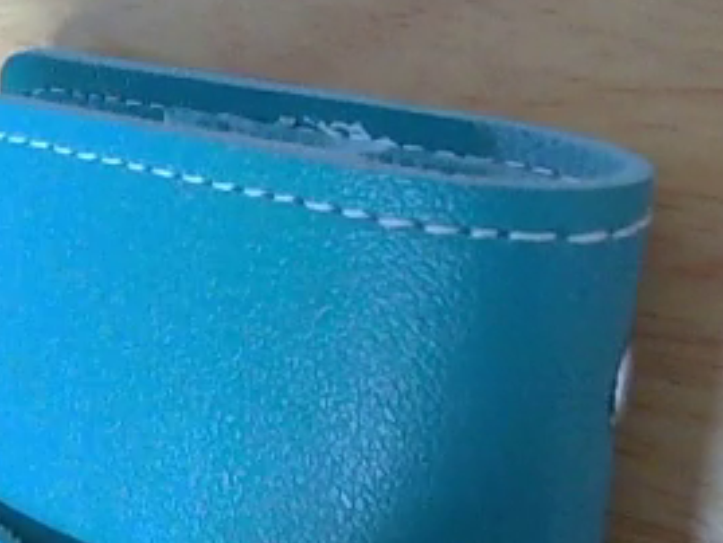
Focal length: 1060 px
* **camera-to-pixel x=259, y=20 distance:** 100 millimeters
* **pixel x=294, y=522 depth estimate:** 80 millimeters
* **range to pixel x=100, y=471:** 94 millimeters
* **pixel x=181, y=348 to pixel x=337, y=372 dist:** 15 millimeters
